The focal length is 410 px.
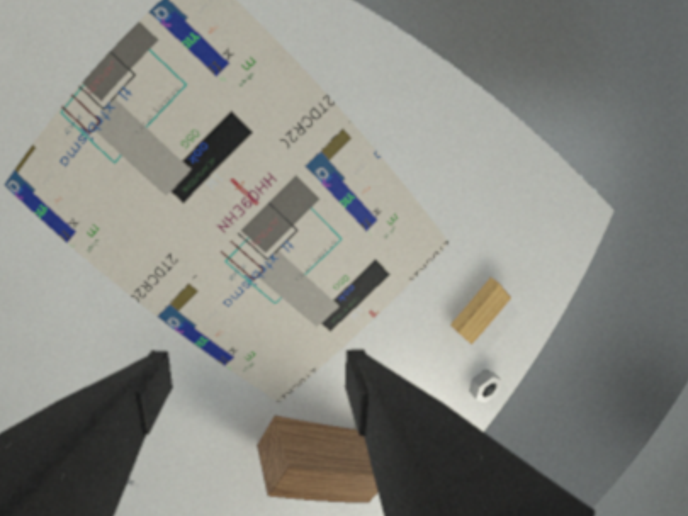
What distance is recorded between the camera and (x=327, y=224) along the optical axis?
312mm

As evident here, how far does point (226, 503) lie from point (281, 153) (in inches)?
15.01

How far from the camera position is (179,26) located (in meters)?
0.226

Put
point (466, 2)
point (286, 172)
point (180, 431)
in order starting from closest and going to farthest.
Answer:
point (286, 172) < point (180, 431) < point (466, 2)

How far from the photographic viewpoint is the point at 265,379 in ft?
1.135

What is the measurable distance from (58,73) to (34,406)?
0.956 ft

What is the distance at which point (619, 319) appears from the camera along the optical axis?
187.8 cm

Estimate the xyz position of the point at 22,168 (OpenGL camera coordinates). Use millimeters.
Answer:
(-222, 61, -220)

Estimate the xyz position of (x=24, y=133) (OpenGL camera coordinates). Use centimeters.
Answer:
(-21.7, 8.5, -21.2)

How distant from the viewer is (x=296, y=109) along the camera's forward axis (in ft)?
0.896

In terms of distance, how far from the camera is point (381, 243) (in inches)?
13.13

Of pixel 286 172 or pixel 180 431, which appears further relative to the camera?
pixel 180 431

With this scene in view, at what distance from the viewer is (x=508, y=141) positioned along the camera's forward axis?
0.342 m

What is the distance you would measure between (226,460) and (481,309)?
29.1 centimetres

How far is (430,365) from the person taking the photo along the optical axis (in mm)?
405

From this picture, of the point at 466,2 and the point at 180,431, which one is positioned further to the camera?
the point at 466,2

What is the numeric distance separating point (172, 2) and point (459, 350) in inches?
15.79
